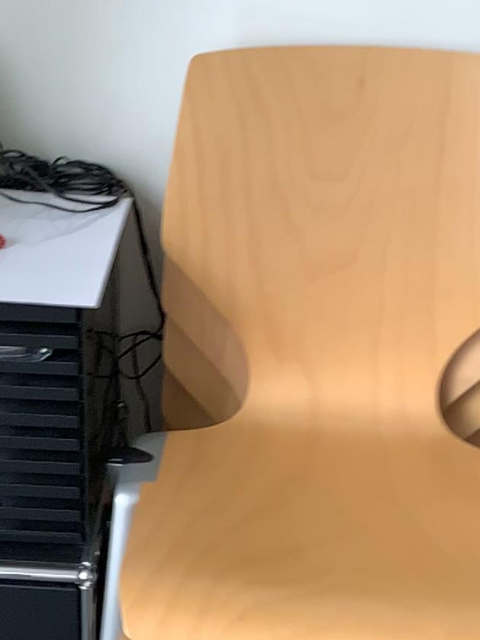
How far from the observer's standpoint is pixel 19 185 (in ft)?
4.56

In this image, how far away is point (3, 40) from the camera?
4.62 ft

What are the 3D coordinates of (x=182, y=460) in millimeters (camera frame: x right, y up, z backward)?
(-63, -151, -1284)

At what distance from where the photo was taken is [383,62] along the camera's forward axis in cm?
133

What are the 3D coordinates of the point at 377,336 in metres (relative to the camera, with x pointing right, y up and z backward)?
(0.16, -0.02, -1.38)

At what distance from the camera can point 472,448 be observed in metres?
1.38

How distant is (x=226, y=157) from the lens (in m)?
1.34

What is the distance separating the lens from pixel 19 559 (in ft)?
4.19

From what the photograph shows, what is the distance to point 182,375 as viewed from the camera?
1.44 m

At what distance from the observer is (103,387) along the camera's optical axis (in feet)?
5.16

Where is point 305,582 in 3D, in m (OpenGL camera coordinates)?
(0.06, -0.23, -1.07)

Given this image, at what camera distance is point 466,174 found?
1334 mm
